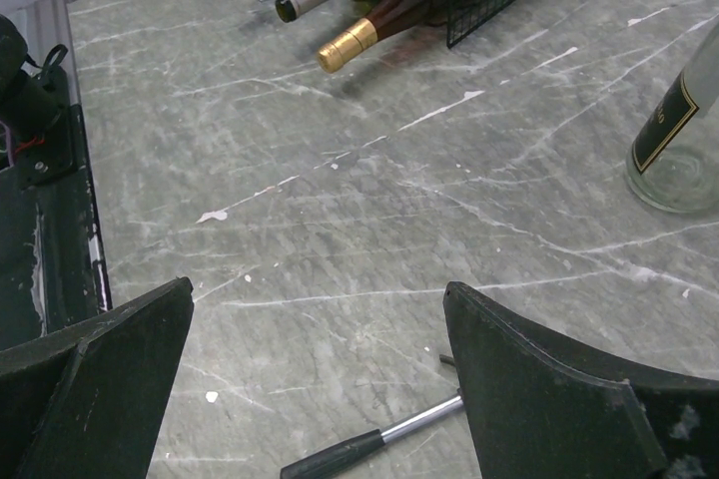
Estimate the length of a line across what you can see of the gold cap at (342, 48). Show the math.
Real span ~ 7.0 cm
Edges: (320, 65), (374, 26)
Span in pixels = sqrt((374 - 320)**2 + (65 - 26)**2) = 67 px
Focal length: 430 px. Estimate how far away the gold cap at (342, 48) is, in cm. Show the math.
Depth = focal length * real span / span in pixels = 430 * 7.0 / 67 = 44.9 cm
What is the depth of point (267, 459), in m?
0.33
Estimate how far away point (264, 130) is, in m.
0.48
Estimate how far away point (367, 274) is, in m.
0.38
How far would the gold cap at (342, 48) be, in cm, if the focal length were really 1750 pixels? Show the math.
Depth = focal length * real span / span in pixels = 1750 * 7.0 / 67 = 182.8 cm
